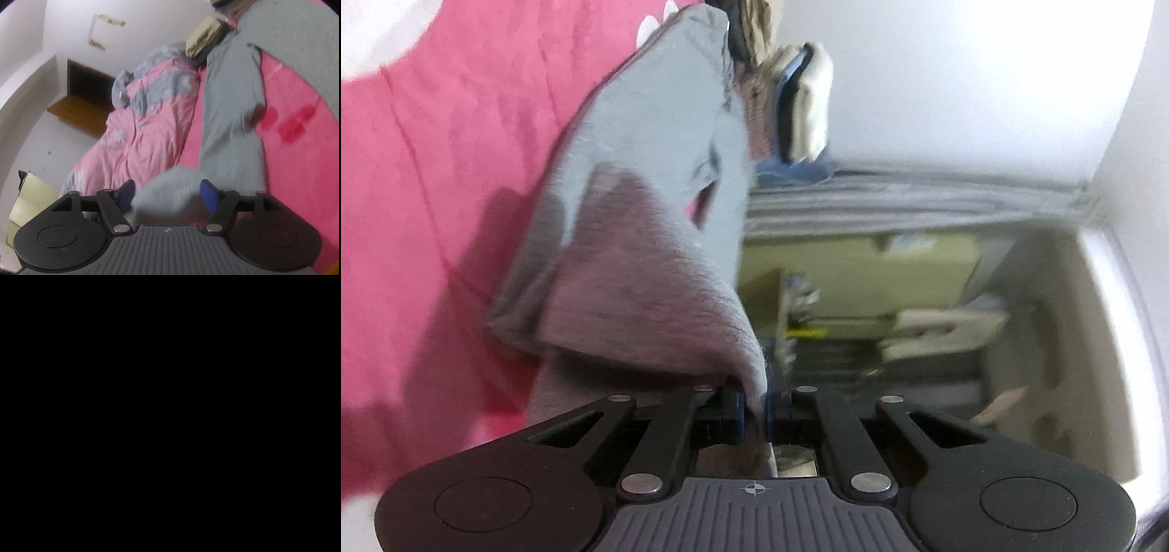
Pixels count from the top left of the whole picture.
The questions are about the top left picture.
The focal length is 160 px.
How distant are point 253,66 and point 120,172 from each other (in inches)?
21.87

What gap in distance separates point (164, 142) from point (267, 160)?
1.178 feet

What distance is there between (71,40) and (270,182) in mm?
2452

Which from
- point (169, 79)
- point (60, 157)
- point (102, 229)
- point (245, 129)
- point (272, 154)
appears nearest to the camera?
point (102, 229)

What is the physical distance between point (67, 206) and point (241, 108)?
34.1 cm

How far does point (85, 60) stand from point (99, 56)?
26.3 cm

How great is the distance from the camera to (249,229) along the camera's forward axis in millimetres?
54

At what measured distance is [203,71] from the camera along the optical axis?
0.652 metres

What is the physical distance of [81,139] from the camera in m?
2.262

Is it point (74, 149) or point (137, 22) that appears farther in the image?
point (74, 149)

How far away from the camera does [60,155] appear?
6.621 ft

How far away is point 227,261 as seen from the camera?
4.0cm

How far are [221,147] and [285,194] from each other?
19.0 centimetres

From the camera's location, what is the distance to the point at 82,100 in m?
2.438

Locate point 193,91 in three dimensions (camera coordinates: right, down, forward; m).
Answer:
(0.098, -0.217, 0.592)

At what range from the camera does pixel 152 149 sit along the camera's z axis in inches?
21.35

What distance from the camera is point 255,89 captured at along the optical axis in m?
0.283

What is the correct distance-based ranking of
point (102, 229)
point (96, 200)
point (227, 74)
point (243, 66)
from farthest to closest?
point (227, 74) > point (243, 66) > point (96, 200) > point (102, 229)

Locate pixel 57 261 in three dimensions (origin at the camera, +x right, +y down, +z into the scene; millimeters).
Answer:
(-37, 38, 32)

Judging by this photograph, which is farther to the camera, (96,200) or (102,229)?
(96,200)

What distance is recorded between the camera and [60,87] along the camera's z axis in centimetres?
230.4

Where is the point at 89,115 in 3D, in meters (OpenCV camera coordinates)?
(-1.297, -0.514, 2.350)

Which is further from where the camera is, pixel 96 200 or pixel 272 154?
pixel 272 154
